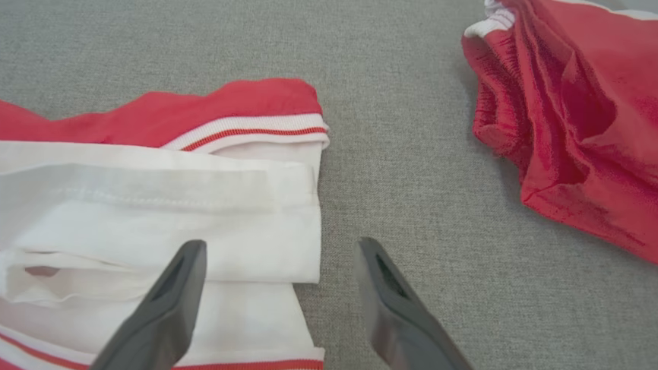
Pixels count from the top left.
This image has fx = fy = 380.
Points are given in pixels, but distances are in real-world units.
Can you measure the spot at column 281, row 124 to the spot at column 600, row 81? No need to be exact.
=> 13 centimetres.
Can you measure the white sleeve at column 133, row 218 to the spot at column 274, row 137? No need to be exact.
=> 7 centimetres.
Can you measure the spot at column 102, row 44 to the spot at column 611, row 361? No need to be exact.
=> 34 centimetres.
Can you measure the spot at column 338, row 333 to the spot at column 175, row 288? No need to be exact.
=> 9 centimetres.
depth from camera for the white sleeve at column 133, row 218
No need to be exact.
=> 13 centimetres.
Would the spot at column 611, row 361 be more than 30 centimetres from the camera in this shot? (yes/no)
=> No.
